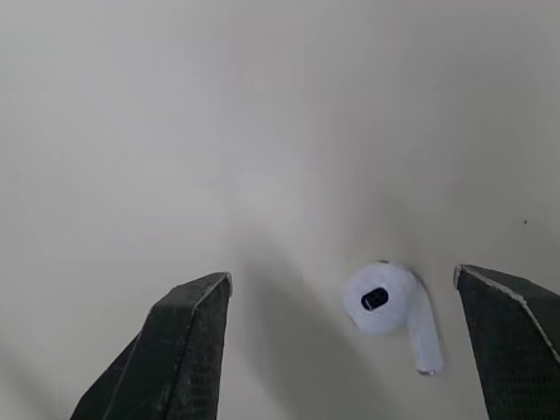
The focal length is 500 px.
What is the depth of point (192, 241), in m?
0.115
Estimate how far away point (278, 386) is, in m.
0.119
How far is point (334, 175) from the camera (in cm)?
10.9
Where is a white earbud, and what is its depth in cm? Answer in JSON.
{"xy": [386, 298], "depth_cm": 10.8}
